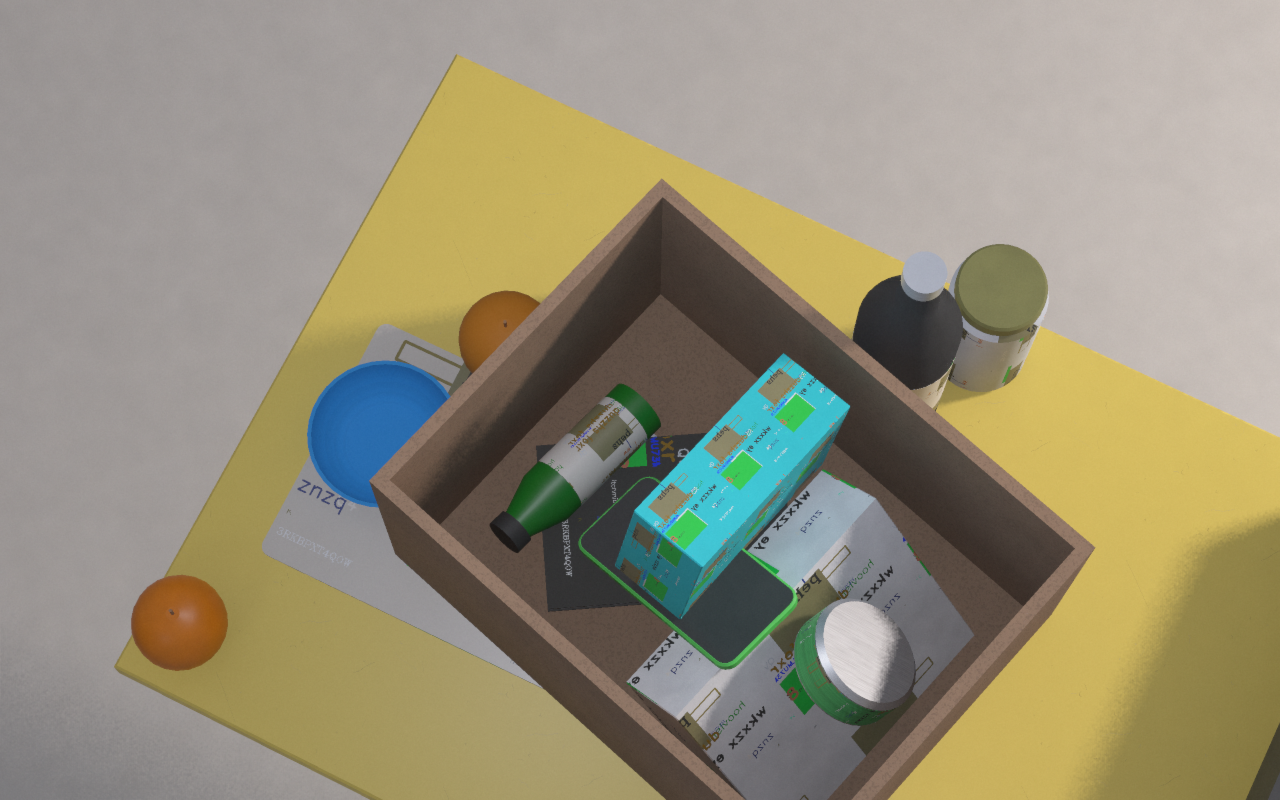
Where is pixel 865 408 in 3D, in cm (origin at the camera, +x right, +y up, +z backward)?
(16.3, -0.6, -206.3)

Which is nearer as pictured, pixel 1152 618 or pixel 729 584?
pixel 729 584

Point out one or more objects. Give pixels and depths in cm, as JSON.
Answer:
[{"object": "box", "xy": [730, 485], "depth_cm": 194.2}, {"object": "jar", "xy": [996, 315], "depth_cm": 207.4}]

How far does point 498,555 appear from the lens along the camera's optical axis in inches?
85.61

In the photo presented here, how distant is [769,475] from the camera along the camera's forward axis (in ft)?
6.40

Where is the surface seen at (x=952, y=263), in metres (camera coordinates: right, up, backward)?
(0.319, 0.139, -2.921)

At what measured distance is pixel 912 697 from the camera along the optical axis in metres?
2.10

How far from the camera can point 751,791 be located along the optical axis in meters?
2.04

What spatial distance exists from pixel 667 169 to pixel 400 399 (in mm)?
283

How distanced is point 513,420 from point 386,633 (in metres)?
0.19

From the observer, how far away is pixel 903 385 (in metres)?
1.99

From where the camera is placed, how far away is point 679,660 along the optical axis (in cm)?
200.6

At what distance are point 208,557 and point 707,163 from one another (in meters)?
0.94

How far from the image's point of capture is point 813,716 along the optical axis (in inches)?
80.56

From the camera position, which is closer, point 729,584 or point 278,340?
point 729,584

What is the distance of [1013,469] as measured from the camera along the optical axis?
219.9 centimetres

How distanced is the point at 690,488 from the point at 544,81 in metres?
1.12

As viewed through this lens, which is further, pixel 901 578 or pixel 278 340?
pixel 278 340
